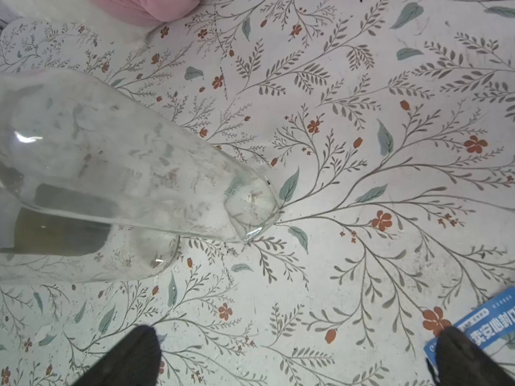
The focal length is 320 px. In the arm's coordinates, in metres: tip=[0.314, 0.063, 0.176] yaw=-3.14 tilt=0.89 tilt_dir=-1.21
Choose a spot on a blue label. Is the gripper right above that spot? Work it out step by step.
Blue label: at (498, 316)
Where the gripper would land: (386, 314)
Error right in the image ≈ 0.074 m
Error up in the image ≈ 0.001 m
Image right, in the arm's axes = (cos(yaw), sin(yaw)) = (cos(-3.14), sin(-3.14)) = (-1.000, -0.002)
Image up, in the arm's axes = (-sin(yaw), cos(yaw)) = (0.002, -1.000)
Move = error right * image right + error up * image up = 0.074 * (-1.000, -0.002) + 0.001 * (0.002, -1.000) = (-0.074, -0.001) m
Goal = tip + move = (0.314, 0.063) + (-0.074, -0.001) = (0.240, 0.062) m
Distance to move = sqrt((-0.074)^2 + (-0.001)^2) = 0.074 m
Lined up (within 0.02 m)? 0.074 >= 0.02, so no
